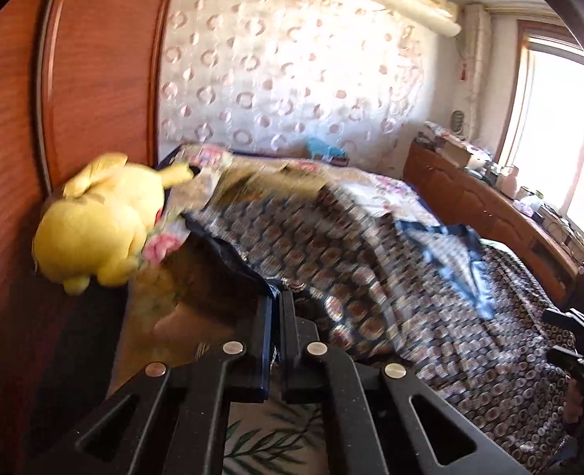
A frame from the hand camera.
Q1. For my depth test, please say which of pixel (470, 232) and pixel (231, 113) is the farther object.
a. pixel (470, 232) b. pixel (231, 113)
A1. b

Q2. For my depth test, please say which of pixel (415, 236) and pixel (297, 135) is the farther object.
a. pixel (415, 236) b. pixel (297, 135)
A2. b

Q3. For my depth test, please say which of pixel (263, 351) and pixel (259, 430) is the farther object.
a. pixel (263, 351) b. pixel (259, 430)
A3. b

Q4. Report the depth value at pixel (421, 116).
a. 3767mm b. 1897mm c. 7480mm
A4. b

Q5. I need the actual distance from pixel (259, 430) to pixel (415, 236), not the on-screen one.
a. 204mm b. 367mm
A5. b

